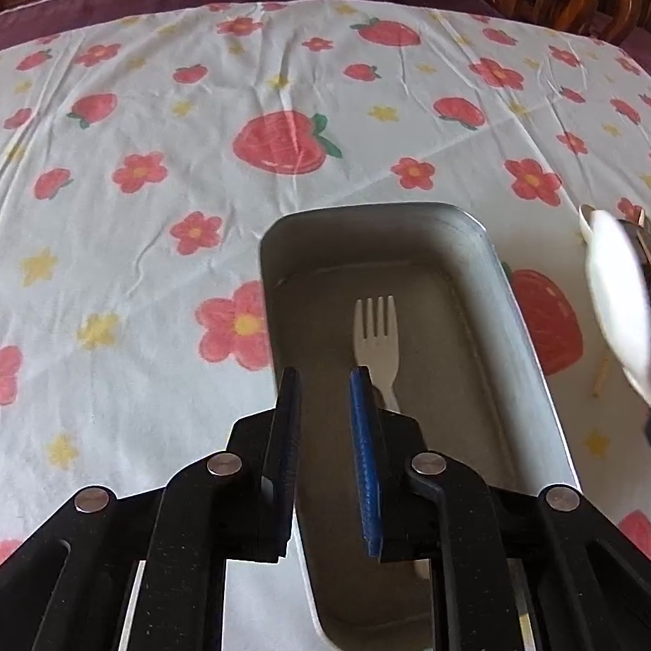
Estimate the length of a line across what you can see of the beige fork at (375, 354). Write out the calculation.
True span: about 2.3 cm
Edge pixels: (355, 356), (398, 353)
Span in the image = sqrt((398 - 355)^2 + (356 - 353)^2) = 43 px
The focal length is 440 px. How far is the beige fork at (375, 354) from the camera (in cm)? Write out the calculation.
Distance = focal length * true span / span in the image = 440 * 2.3 / 43 = 23.5 cm
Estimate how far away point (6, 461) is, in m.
0.180
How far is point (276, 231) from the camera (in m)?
0.214
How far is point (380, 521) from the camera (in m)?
0.068
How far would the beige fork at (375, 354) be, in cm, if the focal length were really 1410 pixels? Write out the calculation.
Distance = focal length * true span / span in the image = 1410 * 2.3 / 43 = 75.4 cm
